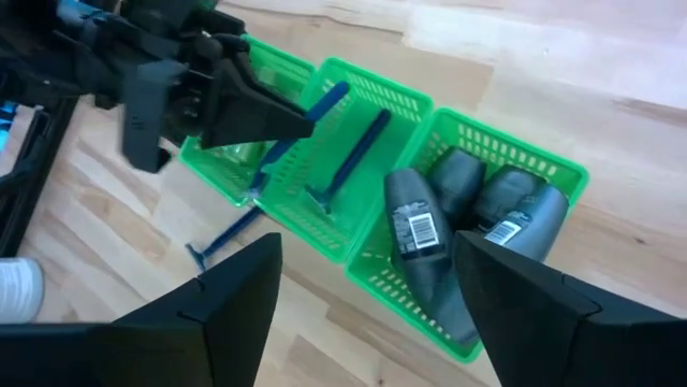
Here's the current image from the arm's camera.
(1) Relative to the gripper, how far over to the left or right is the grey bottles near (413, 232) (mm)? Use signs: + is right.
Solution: 39
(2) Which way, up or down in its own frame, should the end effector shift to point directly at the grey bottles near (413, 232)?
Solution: down
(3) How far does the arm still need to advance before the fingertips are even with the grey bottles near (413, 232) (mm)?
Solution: 124
